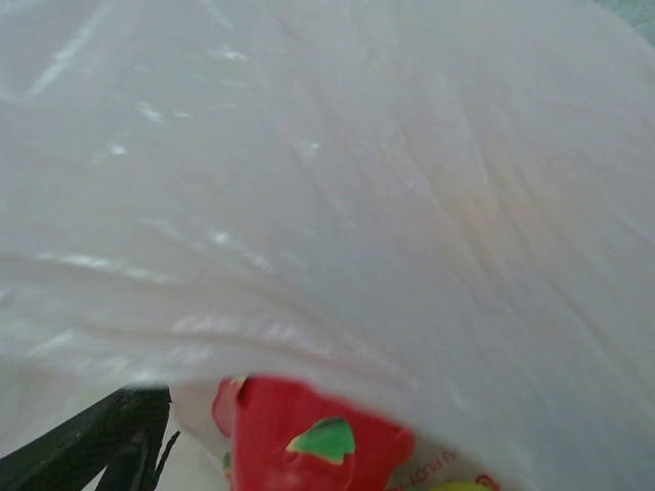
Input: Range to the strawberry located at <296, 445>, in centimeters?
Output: 16.5 centimeters, roughly.
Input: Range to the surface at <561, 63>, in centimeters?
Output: 31.5 centimeters, roughly.
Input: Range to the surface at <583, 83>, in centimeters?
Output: 30.1 centimeters, roughly.
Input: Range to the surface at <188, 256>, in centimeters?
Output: 31.5 centimeters, roughly.
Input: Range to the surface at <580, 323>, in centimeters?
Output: 23.2 centimeters, roughly.
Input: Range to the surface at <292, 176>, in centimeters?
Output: 33.5 centimeters, roughly.
